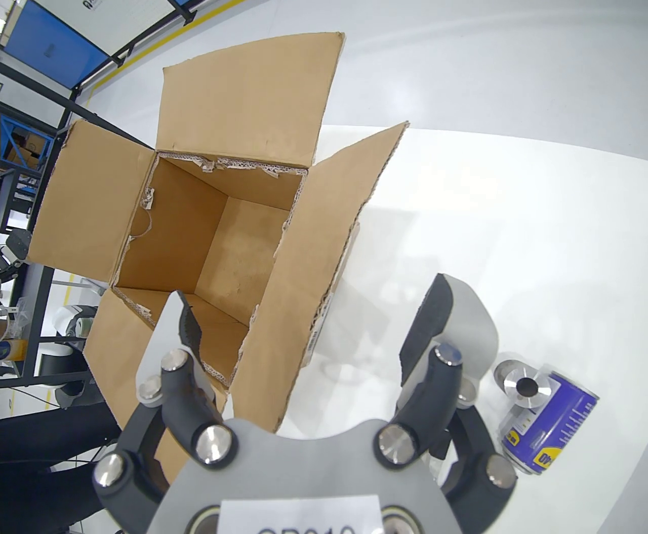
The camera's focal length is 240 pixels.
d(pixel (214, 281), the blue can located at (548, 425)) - 50.9 centimetres.
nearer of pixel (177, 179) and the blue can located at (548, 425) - The blue can located at (548, 425).
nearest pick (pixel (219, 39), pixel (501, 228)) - Pixel (501, 228).
